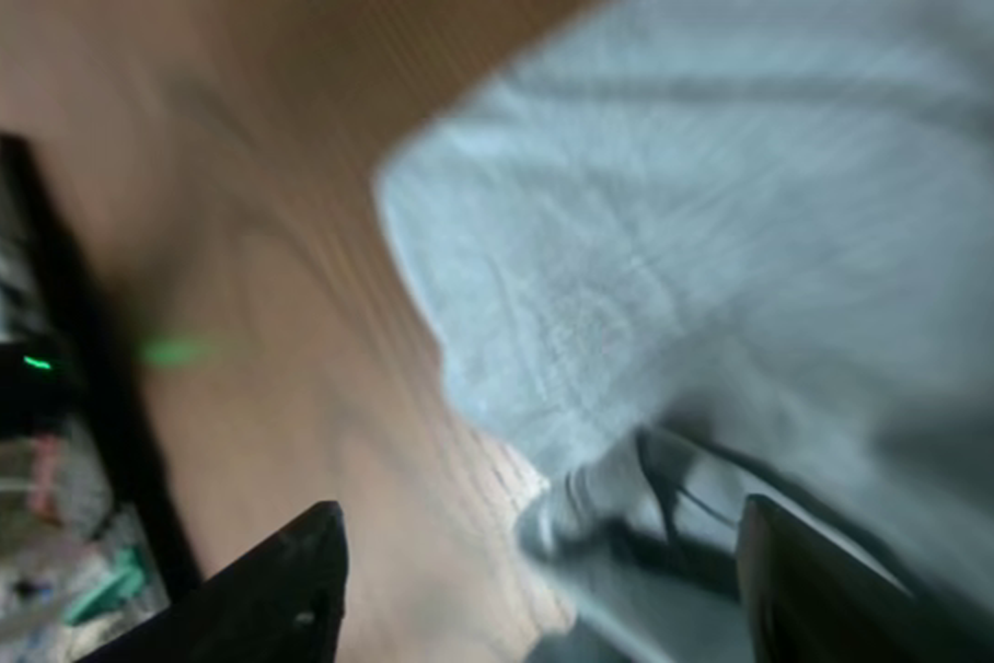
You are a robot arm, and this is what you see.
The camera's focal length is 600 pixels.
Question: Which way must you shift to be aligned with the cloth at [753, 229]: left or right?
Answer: right

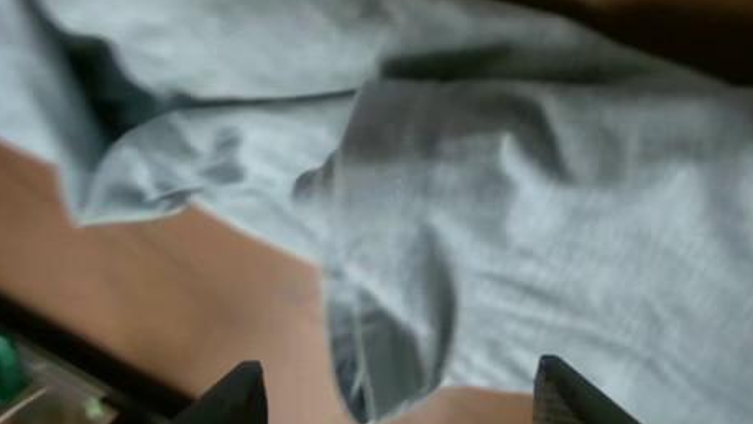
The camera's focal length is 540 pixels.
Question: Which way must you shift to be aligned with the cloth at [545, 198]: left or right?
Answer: right

